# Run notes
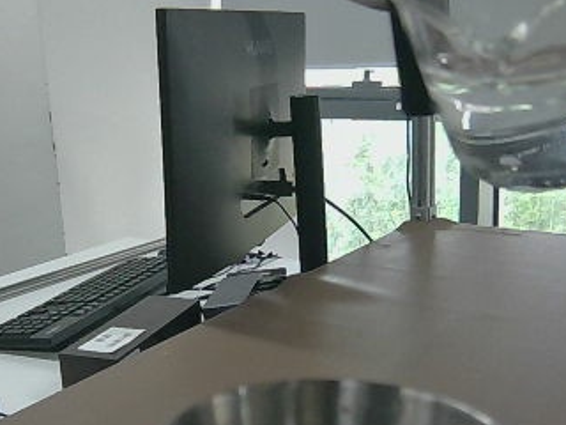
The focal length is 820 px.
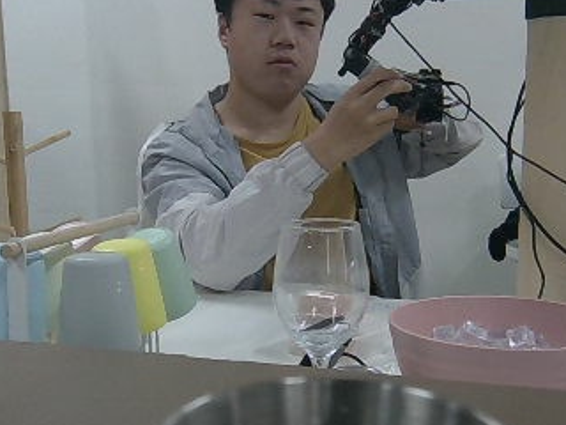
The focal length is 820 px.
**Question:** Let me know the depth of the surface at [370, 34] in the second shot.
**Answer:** ~129 cm.

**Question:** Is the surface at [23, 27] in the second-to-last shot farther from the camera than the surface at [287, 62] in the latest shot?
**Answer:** Yes.

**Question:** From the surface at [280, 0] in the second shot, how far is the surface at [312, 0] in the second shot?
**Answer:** ~6 cm.

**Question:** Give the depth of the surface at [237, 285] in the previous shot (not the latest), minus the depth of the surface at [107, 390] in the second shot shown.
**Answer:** 69 cm.

